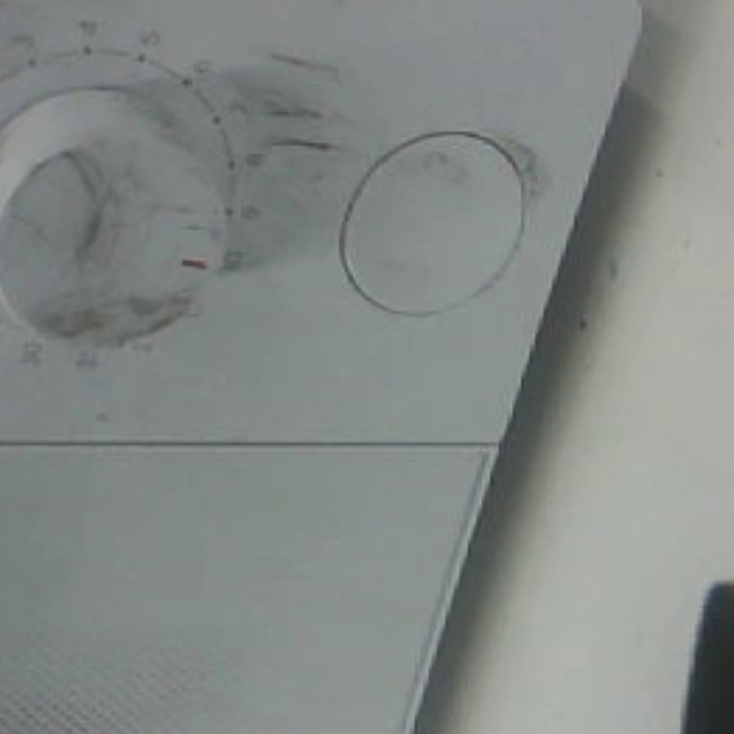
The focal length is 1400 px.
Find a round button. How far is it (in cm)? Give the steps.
Pixel: (435, 222)
Opposite edges: (350, 279), (516, 168)
Size in the image = √((516 − 350)² + (279 − 168)²) = 200 px
Real size ≈ 3.5 cm
Distance = focal length × real size ÷ size in the image = 1400 × 3.5 ÷ 200 = 24.5 cm
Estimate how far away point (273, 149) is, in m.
0.229
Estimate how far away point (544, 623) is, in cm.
29.2
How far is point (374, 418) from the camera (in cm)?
26.3
